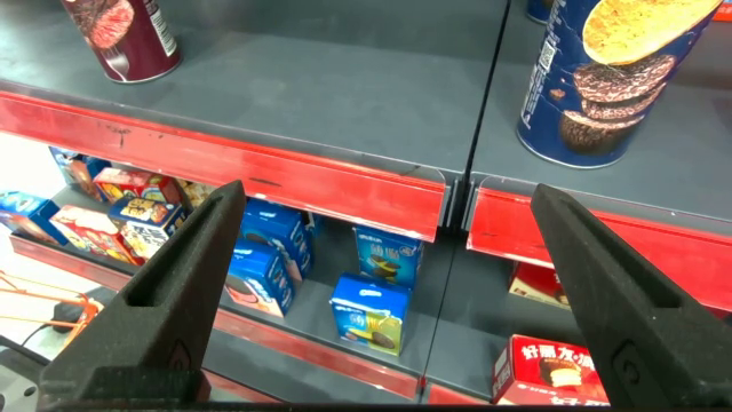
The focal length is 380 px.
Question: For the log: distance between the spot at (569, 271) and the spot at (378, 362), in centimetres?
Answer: 48.7 centimetres.

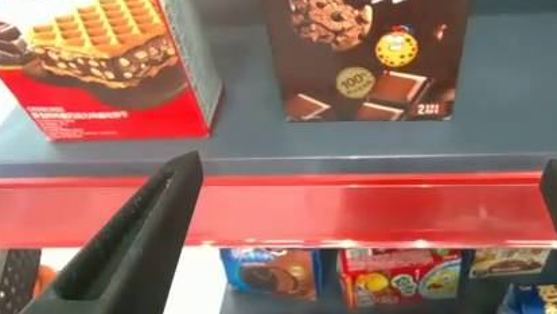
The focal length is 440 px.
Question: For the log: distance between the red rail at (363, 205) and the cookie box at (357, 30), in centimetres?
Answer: 8.2 centimetres.

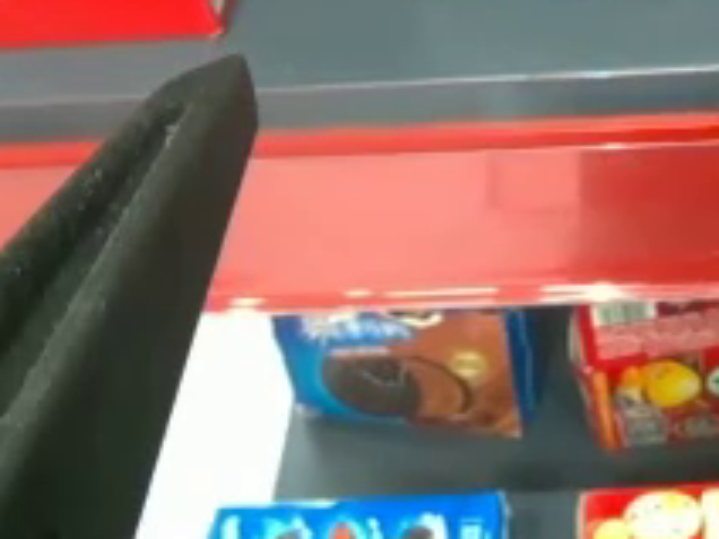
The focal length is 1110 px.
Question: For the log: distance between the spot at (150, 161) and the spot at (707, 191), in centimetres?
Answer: 12.8 centimetres.

